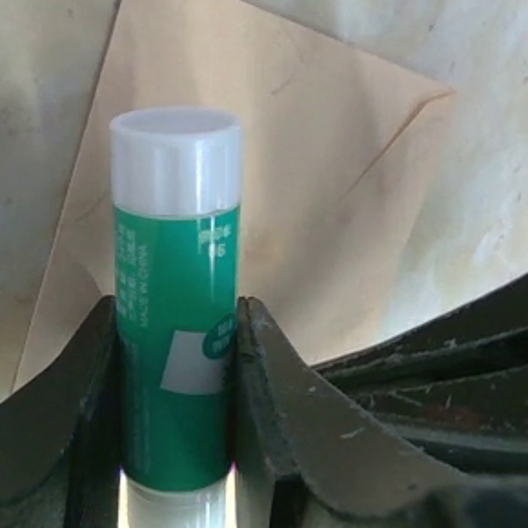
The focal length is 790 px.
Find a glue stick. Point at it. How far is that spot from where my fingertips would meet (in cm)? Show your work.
Where the fingertips would meet: pixel (180, 319), depth ≈ 14.9 cm
Glue stick: pixel (175, 166), depth ≈ 10.9 cm
Ahead = object depth − fingertip depth = 10.9 − 14.9 = -4.0 cm
Right of the fingertips ≈ -0.1 cm
Down from the fingertips ≈ -2.6 cm
Straight-line distance = √(ahead² + right² + down²) = √((-4.0)² + (-0.1)² + (-2.6)²) = 4.8 cm
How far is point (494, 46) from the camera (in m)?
0.220
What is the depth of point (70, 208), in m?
0.139
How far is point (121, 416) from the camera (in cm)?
12.4
